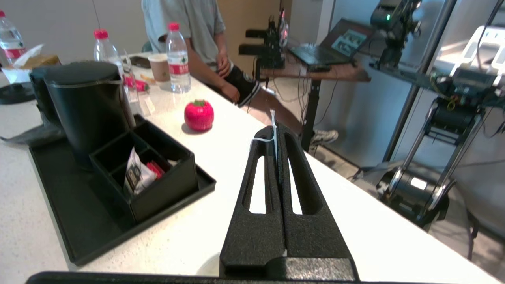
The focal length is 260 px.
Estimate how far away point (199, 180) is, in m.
0.483
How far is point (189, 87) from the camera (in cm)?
84.5
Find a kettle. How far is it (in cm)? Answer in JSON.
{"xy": [84, 106], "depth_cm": 43.3}
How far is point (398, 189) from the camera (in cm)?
109.6
